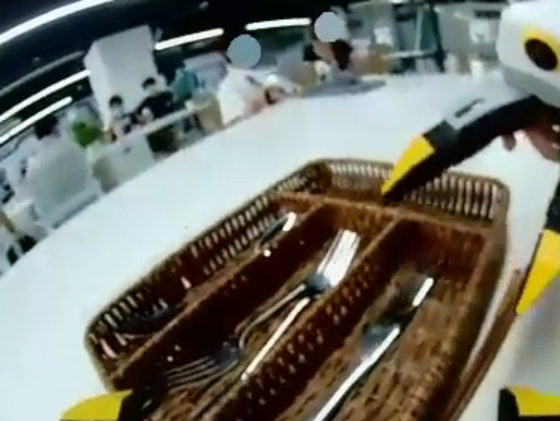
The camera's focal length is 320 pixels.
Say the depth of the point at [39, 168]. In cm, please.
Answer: 157.5
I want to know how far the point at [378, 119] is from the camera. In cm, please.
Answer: 75.2
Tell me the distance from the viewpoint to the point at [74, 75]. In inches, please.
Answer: 116.3
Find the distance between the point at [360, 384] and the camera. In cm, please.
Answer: 17.2
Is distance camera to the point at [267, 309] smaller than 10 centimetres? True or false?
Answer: false
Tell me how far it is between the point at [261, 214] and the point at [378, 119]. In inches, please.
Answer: 20.7
